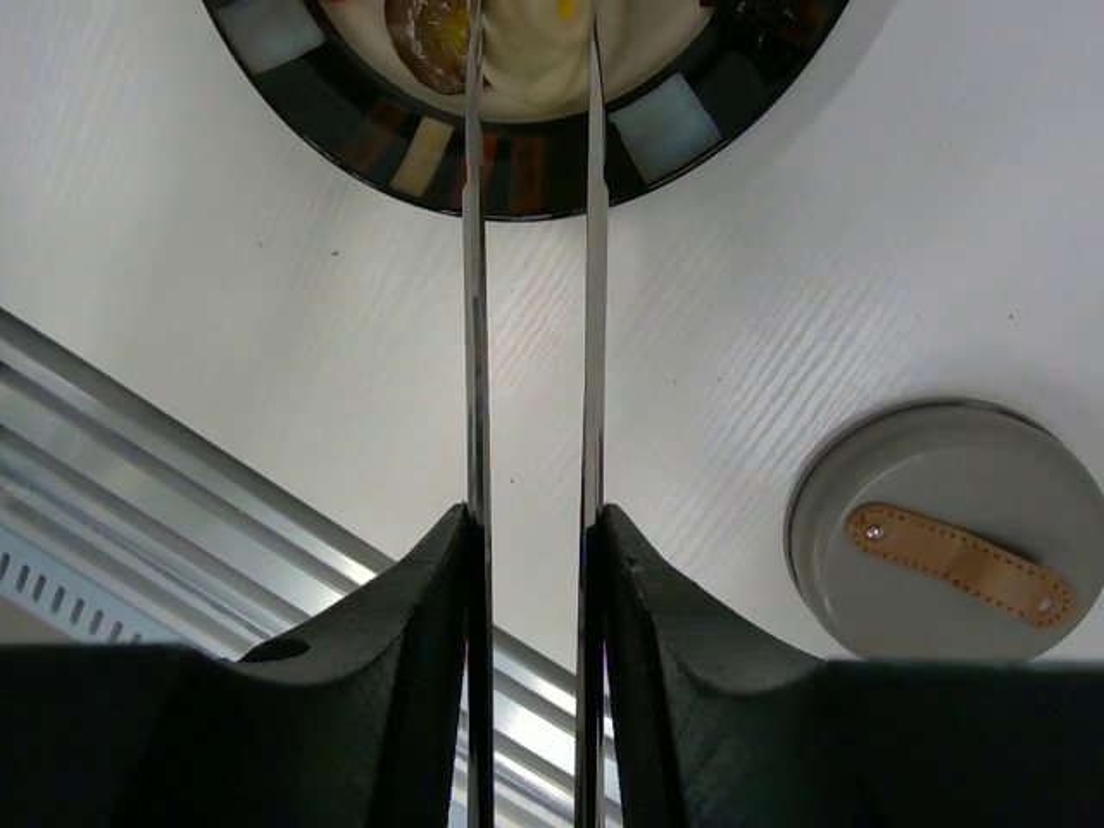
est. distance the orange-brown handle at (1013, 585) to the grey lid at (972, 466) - 44mm.
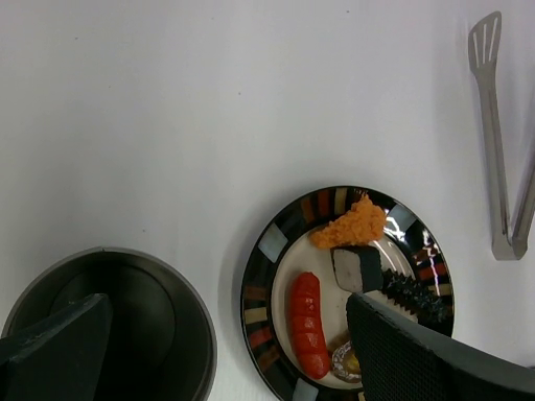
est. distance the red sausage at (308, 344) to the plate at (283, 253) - 83mm.
